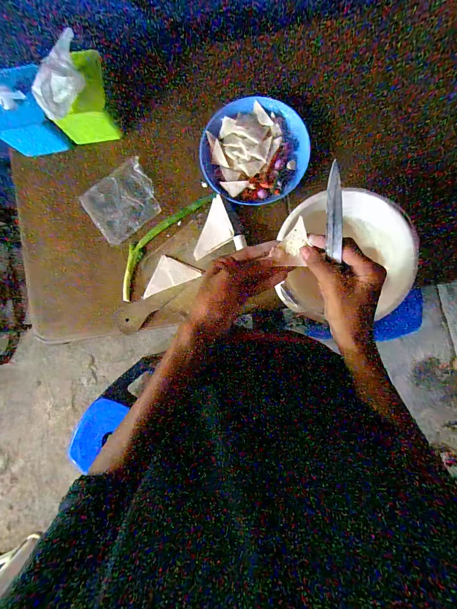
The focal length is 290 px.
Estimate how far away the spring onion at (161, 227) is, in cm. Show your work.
Opposite edges: (211, 194), (124, 301)
Actual span ~ 30.3 cm
Span in pixels = sqrt((211 - 124)**2 + (301 - 194)**2) = 138 px
Depth = focal length * actual span / span in pixels = 290 * 30.3 / 138 = 63.7 cm
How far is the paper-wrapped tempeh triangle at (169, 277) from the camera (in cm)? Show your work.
Opposite edges: (142, 296), (202, 272)
Actual span ~ 13.9 cm
Span in pixels = sqrt((202 - 142)**2 + (296 - 272)**2) = 65 px
Depth = focal length * actual span / span in pixels = 290 * 13.9 / 65 = 62.0 cm
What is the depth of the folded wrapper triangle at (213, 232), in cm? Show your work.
Opposite edges: (220, 196), (196, 261)
Actual span ~ 14.5 cm
Span in pixels = sqrt((220 - 196)**2 + (261 - 196)**2) = 69 px
Depth = focal length * actual span / span in pixels = 290 * 14.5 / 69 = 60.9 cm
